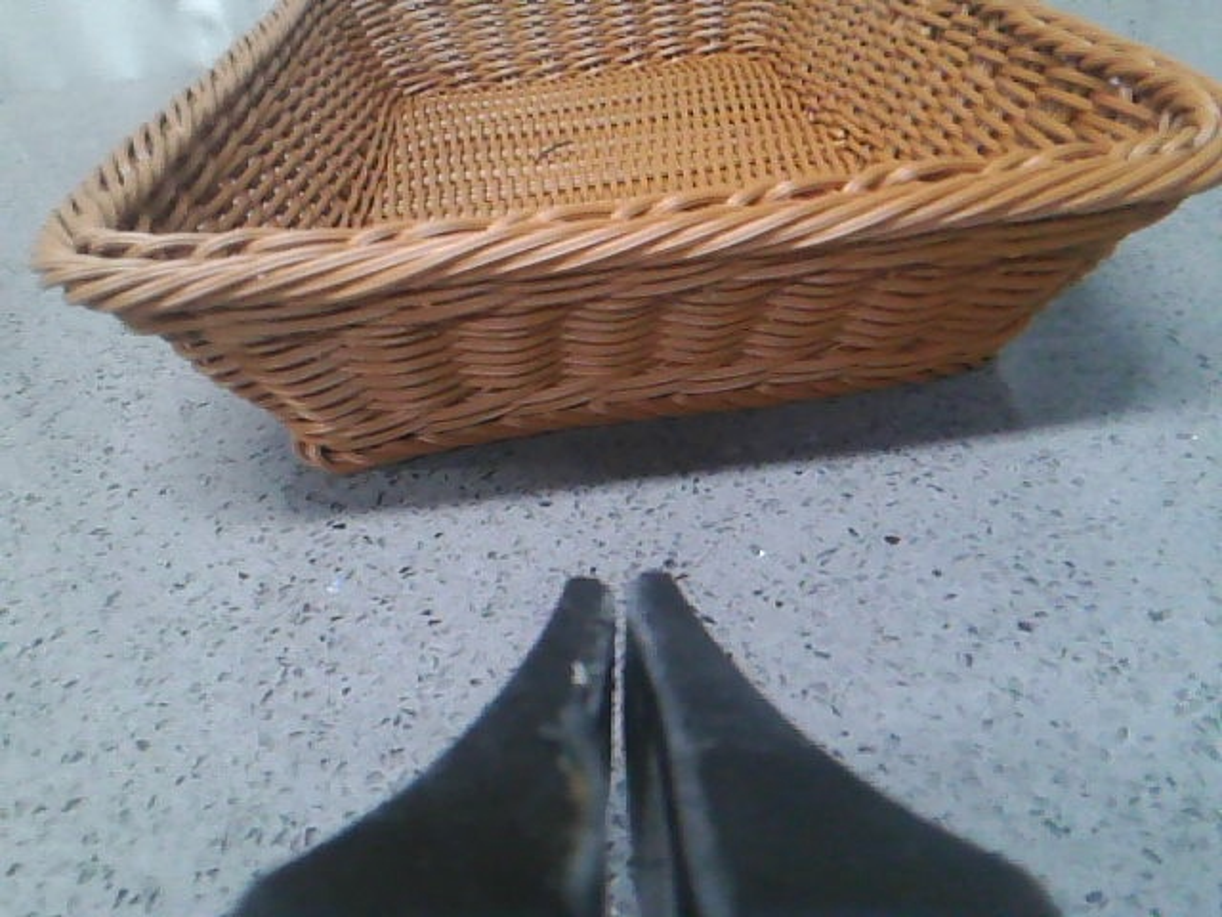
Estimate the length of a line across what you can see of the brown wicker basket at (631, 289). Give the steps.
Real span ≈ 20.9 cm
Opposite edges: (41, 235), (1127, 235)
Span in pixels = 1127 - 41 = 1086 px
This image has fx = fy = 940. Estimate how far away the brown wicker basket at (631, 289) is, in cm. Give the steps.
Distance from the camera = focal length · real span / span in pixels = 940 · 20.9 / 1086 = 18.1 cm
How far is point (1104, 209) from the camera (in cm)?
17.3
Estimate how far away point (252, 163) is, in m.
0.27
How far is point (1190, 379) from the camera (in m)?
0.23
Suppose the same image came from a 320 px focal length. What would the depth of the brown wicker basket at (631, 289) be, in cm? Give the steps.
Distance from the camera = focal length · real span / span in pixels = 320 · 20.9 / 1086 = 6.2 cm
